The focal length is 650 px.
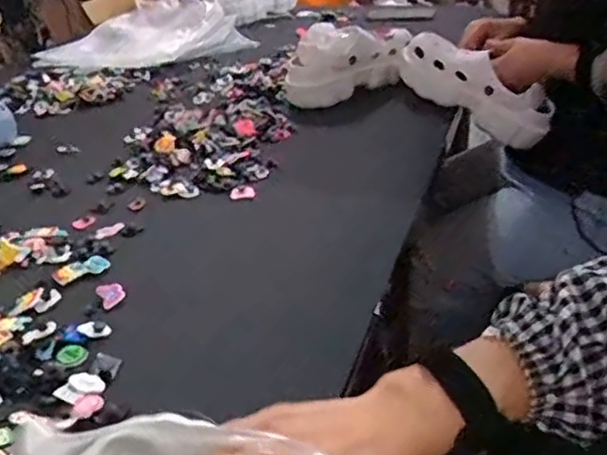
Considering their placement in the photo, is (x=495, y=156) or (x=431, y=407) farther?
(x=495, y=156)

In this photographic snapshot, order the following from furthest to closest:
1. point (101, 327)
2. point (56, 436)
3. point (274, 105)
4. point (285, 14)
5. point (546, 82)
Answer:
point (285, 14) → point (274, 105) → point (546, 82) → point (101, 327) → point (56, 436)

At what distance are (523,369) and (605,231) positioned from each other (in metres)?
0.77

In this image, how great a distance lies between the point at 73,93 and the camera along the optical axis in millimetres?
1144

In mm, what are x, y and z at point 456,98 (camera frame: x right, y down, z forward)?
(243, -206, 1024)

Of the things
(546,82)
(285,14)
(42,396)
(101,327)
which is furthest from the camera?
(285,14)

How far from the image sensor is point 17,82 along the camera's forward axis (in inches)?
48.44

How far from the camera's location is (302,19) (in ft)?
5.26

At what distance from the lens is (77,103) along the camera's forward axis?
114.3 cm

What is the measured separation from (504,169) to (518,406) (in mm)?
836

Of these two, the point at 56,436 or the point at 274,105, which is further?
the point at 274,105

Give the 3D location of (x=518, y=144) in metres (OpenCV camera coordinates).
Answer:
(0.363, -0.141, 1.088)

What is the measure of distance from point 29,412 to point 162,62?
884 millimetres

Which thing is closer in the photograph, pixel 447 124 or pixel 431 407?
pixel 431 407

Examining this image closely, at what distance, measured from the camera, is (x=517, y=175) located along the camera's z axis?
1172 mm

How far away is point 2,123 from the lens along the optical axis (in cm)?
99.4

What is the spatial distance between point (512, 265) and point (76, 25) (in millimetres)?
1180

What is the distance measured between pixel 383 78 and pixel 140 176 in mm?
485

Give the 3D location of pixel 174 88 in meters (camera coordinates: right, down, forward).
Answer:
(-0.239, -0.259, 1.200)

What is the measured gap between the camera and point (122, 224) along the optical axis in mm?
756

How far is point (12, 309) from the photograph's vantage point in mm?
626

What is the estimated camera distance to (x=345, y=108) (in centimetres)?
112.7

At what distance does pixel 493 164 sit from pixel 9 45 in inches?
45.18
